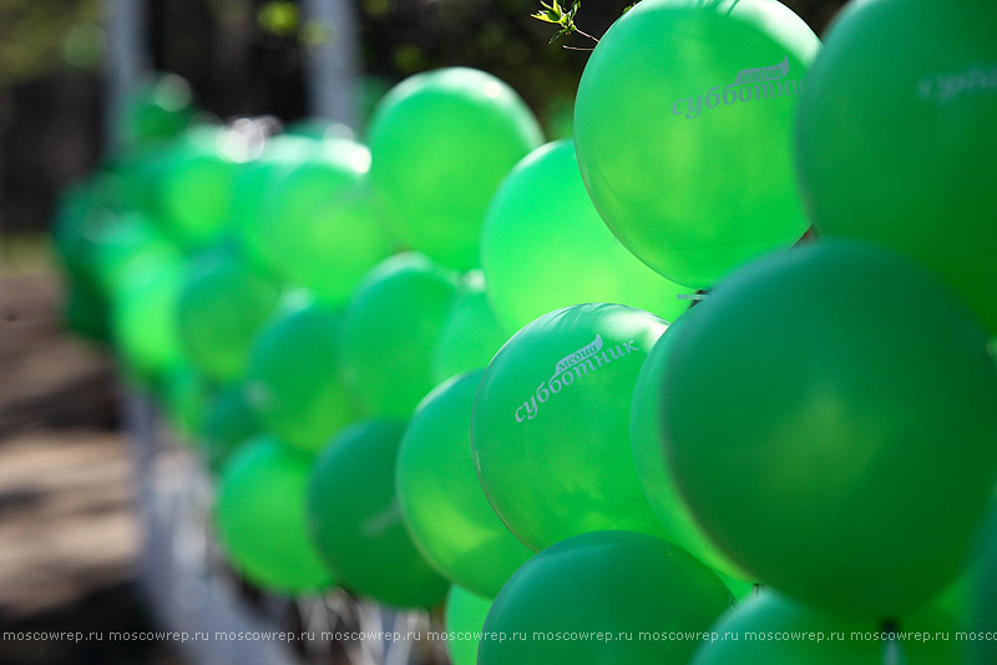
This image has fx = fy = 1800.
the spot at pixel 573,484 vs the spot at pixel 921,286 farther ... spot at pixel 573,484
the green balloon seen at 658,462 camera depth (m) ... 1.61
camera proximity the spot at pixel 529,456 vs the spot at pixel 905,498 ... spot at pixel 905,498
